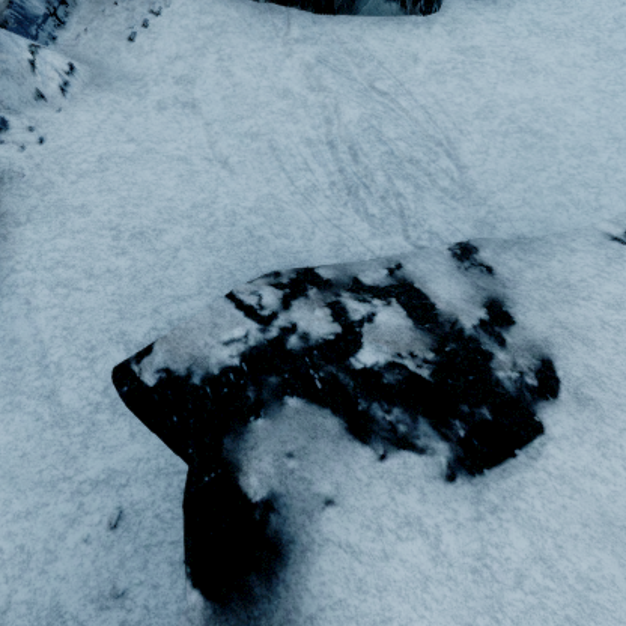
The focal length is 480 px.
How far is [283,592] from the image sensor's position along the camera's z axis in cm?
258

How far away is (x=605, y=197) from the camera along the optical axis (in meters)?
4.41

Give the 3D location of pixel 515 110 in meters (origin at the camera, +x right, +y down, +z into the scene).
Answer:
(1.92, -1.95, 4.70)

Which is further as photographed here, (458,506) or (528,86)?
(528,86)

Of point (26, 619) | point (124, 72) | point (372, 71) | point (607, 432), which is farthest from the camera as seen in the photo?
point (372, 71)

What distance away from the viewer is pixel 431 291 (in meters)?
3.66

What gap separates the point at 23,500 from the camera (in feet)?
8.89

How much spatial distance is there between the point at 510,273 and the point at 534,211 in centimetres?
76

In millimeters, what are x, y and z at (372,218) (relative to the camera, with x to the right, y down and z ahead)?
(473, -787, 3990)

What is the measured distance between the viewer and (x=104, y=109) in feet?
12.8

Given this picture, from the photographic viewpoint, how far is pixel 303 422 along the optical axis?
117 inches

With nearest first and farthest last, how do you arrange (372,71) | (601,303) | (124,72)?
(601,303), (124,72), (372,71)

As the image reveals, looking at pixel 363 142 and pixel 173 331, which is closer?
pixel 173 331

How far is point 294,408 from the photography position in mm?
3007

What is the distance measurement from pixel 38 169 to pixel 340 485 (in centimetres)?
314

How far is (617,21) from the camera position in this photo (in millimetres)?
5552

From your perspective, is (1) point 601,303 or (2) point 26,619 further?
(1) point 601,303

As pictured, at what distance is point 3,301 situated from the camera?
10.1ft

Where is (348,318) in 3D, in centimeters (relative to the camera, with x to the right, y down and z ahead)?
(23, 3, 333)

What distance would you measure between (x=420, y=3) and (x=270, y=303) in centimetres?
377

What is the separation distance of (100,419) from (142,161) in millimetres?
2069

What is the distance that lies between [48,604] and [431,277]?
3160 millimetres

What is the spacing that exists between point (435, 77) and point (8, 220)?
4.04 metres
